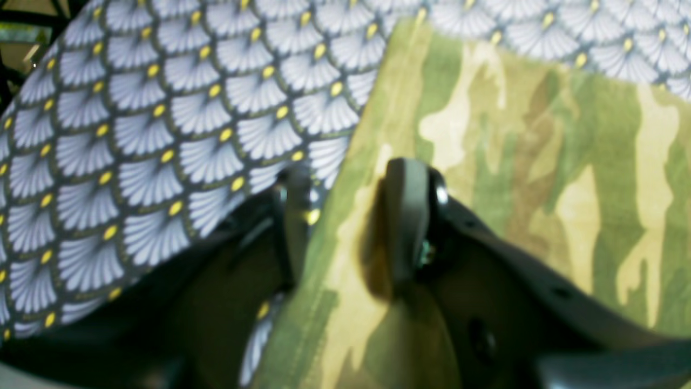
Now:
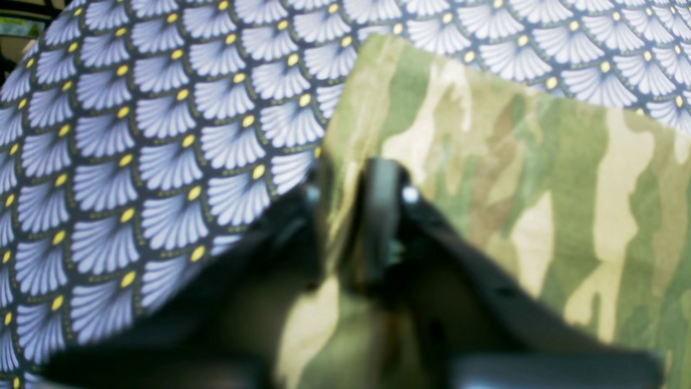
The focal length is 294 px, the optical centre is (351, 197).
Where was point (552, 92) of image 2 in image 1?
[583, 69]
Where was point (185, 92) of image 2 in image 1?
[215, 86]
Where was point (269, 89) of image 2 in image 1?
[299, 80]
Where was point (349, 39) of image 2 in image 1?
[374, 26]
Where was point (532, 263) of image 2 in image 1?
[580, 235]
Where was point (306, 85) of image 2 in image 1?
[337, 74]
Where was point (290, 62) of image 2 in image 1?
[318, 53]
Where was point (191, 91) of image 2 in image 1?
[220, 85]
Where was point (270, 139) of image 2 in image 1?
[304, 128]
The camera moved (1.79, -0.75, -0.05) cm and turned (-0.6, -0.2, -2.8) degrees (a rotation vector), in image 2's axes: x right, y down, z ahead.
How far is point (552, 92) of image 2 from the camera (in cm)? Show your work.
Match in image 1: (583, 69)
Lens distortion: small
Without the rotation = (583, 69) rotated by (0.6, 0.2, 2.8) degrees = (592, 77)
Shift in x = 592 − 552 = 40 px
Pixels from centre = 592 − 351 = 241 px
Depth = (focal length × move right − pixels from centre × move ahead) / shift = (294 × 1.79 − 241 × (-0.05)) / 40 = (526.26 − (-12.05)) / 40 = 538.31 / 40 = 13.5 cm
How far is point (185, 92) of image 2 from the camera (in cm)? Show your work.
Match in image 1: (215, 86)
Lens distortion: small
Without the rotation = (215, 86) rotated by (0.6, 0.2, 2.8) degrees = (221, 76)
Shift in x = 221 − 185 = 36 px
Pixels from centre = 221 − 351 = -130 px
Depth = (focal length × move right − pixels from centre × move ahead) / shift = (294 × 1.79 − (-130) × (-0.05)) / 36 = (526.26 − 6.5) / 36 = 519.76 / 36 = 14.4 cm
